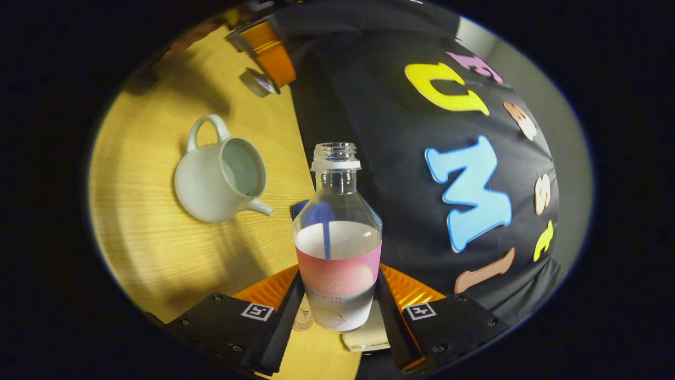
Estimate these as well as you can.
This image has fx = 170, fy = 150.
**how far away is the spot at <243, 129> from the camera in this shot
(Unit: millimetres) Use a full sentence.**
Measured from the camera, the spot at <243, 129> is 250mm away.

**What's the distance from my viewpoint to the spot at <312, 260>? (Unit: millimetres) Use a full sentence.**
In camera coordinates, the spot at <312, 260> has a depth of 95mm.

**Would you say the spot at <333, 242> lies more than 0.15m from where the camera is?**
no

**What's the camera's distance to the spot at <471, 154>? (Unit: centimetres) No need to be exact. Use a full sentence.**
Looking through the camera, the spot at <471, 154> is about 40cm away.

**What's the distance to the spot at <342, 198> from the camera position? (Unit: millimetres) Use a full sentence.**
From the viewpoint of this photo, the spot at <342, 198> is 101mm away.

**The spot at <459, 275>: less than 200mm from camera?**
no

